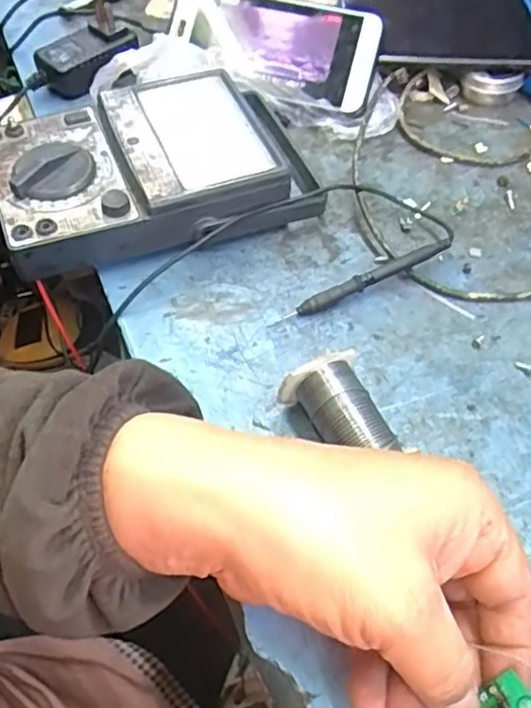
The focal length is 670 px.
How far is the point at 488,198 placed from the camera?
0.444m

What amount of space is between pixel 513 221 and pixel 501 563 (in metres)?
0.261

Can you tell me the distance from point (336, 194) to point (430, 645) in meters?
0.297

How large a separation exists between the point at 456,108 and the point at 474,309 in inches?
7.74

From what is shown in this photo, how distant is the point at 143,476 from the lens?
23.0cm

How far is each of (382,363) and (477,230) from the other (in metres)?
0.127

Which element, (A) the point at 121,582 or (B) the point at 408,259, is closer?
(A) the point at 121,582

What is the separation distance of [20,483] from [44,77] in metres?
0.380

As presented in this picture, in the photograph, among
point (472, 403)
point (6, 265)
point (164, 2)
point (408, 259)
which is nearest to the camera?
point (472, 403)

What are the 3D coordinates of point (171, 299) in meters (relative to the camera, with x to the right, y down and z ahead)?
(-0.055, -0.032, 0.392)

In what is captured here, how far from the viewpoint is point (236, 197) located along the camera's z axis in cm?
39.2

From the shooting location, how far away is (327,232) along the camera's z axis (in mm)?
428

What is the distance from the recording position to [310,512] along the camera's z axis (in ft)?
0.721

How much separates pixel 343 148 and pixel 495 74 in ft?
0.436

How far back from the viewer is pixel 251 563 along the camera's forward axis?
0.729ft

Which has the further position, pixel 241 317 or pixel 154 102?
pixel 154 102

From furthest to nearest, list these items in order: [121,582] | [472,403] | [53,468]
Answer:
[472,403] → [121,582] → [53,468]

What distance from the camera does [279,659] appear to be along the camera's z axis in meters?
0.278

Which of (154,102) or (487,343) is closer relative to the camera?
(487,343)

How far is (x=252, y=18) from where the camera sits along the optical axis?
0.491 meters

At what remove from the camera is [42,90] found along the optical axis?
0.504 meters

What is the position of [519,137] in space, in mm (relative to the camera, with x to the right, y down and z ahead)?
(184, -157, 481)

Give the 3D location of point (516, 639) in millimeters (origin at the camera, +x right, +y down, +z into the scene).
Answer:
(94, 107, 252)
